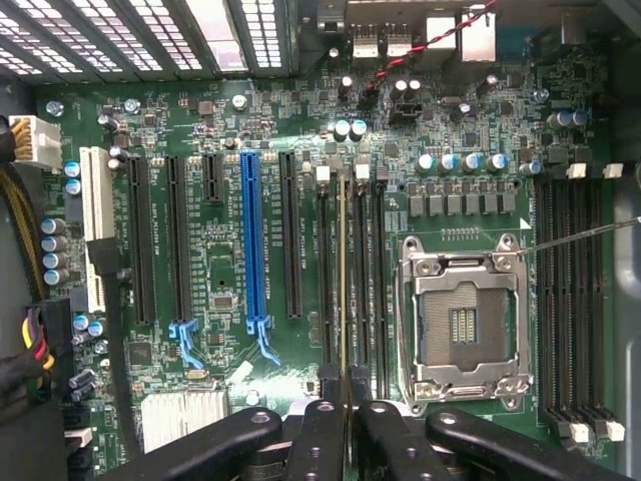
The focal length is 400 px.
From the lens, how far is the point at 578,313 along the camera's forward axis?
22.4cm

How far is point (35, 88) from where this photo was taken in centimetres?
21.3

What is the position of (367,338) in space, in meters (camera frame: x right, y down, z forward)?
(0.027, 0.052, 0.221)

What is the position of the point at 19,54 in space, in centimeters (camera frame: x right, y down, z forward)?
(-13.8, -8.8, 17.9)

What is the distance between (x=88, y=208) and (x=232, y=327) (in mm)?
98

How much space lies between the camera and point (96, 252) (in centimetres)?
19.4

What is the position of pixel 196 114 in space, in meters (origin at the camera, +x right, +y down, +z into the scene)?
(-0.068, -0.072, 0.217)

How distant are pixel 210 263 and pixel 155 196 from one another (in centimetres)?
4.7

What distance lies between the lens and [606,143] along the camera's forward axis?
22.7 cm

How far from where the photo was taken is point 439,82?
0.222 m

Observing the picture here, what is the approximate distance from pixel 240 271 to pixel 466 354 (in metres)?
0.136

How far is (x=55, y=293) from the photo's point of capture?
216 millimetres

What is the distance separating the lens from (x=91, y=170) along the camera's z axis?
0.666 feet

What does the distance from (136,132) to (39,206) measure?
6.5 centimetres

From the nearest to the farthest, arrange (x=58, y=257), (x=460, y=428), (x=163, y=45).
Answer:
1. (x=460, y=428)
2. (x=163, y=45)
3. (x=58, y=257)

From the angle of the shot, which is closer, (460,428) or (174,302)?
(460,428)

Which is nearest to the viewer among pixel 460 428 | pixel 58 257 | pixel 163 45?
pixel 460 428

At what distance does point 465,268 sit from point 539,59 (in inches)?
4.92

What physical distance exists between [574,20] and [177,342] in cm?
27.0

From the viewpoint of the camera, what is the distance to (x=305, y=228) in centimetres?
22.1

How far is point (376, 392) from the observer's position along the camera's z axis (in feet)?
0.728

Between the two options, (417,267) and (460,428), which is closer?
(460,428)

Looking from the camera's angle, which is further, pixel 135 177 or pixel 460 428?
pixel 135 177
